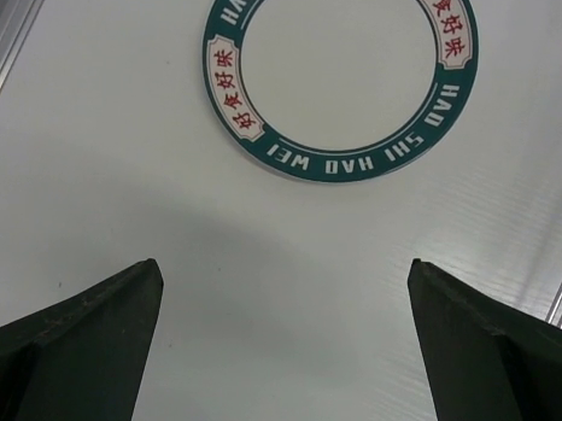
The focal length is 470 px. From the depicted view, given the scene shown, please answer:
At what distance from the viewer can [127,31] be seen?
343 mm

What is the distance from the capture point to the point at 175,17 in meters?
0.339

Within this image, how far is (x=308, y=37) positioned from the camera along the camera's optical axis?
1.053 ft

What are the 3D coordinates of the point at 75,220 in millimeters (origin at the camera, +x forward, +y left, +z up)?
(330, 141, -7)

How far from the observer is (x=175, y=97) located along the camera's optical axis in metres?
0.332

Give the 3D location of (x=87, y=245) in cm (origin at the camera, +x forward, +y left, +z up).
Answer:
(32.6, 13.1, -2.4)

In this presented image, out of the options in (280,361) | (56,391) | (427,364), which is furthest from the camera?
(280,361)

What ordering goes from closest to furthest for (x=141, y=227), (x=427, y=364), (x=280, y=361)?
(x=427, y=364)
(x=280, y=361)
(x=141, y=227)

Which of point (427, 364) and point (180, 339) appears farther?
point (180, 339)

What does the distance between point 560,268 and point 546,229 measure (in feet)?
0.082

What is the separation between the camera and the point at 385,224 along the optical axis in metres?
0.301

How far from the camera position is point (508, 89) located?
30.2cm

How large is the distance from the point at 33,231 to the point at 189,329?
13.1 centimetres

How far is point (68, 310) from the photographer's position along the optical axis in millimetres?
104

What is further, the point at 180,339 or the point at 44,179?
the point at 44,179

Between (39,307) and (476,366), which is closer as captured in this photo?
(476,366)

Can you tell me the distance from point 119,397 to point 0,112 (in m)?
0.303

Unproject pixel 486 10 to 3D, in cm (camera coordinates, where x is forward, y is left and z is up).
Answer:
(31.0, -13.8, 13.4)

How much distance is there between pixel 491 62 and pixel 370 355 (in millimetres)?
207

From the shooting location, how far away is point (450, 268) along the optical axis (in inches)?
11.53

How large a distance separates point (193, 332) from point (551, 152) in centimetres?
25.8

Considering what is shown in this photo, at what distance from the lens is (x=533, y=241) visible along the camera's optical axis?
0.946 feet
